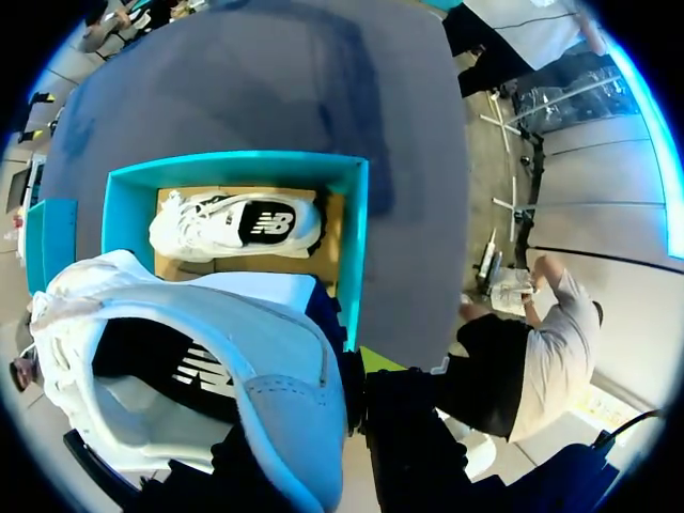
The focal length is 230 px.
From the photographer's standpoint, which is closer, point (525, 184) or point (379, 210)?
point (379, 210)

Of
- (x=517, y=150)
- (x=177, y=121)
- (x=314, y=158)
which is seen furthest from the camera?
(x=517, y=150)

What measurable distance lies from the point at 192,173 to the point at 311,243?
0.196 meters

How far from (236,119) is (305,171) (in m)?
0.221

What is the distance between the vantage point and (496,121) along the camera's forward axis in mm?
1113

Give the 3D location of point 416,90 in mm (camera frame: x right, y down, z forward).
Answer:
(153, -344, 338)

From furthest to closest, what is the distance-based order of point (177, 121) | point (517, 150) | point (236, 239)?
1. point (517, 150)
2. point (177, 121)
3. point (236, 239)

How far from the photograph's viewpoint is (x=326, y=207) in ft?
1.141

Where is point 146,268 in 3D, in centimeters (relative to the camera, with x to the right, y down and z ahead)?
(-35.7, 1.3, 30.5)

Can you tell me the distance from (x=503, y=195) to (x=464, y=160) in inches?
48.49

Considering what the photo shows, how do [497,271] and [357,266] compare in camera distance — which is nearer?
[357,266]

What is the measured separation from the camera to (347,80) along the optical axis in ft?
1.069

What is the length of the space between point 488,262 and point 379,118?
1.258 metres

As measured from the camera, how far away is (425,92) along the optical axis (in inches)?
13.38

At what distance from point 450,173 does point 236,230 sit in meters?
0.370

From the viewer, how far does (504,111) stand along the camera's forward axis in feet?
3.639

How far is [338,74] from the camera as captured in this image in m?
0.322

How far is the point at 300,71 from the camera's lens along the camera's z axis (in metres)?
0.315

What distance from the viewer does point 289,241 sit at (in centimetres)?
24.2

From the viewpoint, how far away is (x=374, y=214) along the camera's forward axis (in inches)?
14.16

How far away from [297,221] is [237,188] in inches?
7.11

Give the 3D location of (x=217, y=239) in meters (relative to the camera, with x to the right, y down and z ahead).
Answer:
(-0.147, -0.026, 0.242)

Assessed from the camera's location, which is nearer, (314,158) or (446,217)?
(314,158)
